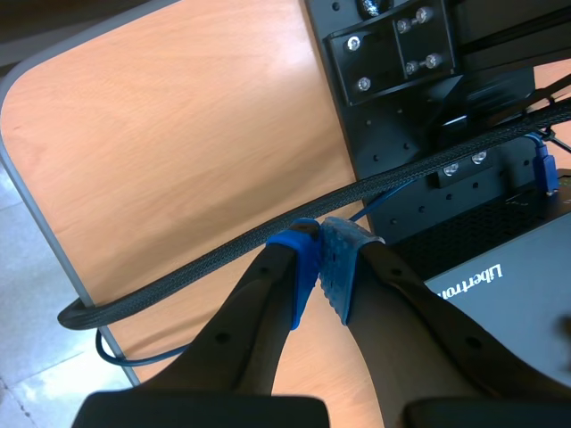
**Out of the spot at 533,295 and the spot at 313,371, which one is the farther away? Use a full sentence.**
Given the spot at 533,295 and the spot at 313,371, the farther one from the lens is the spot at 313,371.

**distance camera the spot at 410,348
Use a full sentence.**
The photo places the spot at 410,348 at a depth of 3.0 inches.

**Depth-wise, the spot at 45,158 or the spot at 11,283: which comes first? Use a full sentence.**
The nearer to the camera, of the spot at 45,158 and the spot at 11,283, is the spot at 45,158.

